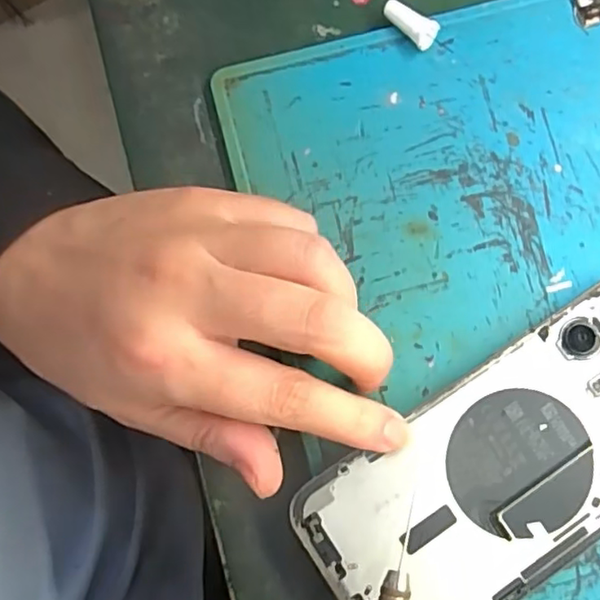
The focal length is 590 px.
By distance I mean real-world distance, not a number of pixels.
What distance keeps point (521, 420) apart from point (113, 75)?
22.1 cm

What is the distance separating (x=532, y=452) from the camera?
0.658 feet

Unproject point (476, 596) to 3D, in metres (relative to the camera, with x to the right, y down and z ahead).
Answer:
(0.061, 0.104, 0.192)

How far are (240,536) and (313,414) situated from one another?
0.212 feet

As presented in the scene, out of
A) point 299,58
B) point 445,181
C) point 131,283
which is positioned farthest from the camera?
point 299,58

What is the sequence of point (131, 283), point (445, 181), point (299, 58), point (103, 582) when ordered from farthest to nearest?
1. point (103, 582)
2. point (299, 58)
3. point (445, 181)
4. point (131, 283)

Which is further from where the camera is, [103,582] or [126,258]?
[103,582]

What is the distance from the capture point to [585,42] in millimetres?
244

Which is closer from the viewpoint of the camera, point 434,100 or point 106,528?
point 434,100

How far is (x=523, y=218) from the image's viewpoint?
231 mm

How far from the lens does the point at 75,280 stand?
211 mm

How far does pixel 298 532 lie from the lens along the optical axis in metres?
0.21

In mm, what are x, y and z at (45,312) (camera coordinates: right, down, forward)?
(-78, 5, 212)

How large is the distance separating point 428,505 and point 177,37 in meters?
0.22

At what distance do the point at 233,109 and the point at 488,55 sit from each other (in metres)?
0.11

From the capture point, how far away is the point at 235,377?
191 millimetres

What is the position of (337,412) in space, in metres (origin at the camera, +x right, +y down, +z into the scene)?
(0.014, 0.037, 0.195)

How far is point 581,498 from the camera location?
19.3 cm

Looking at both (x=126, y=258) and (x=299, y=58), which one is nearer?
(x=126, y=258)

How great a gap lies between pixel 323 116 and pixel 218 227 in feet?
0.28

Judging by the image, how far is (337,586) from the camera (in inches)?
7.93

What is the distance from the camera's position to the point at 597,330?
20.7 centimetres

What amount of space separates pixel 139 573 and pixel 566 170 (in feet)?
1.01
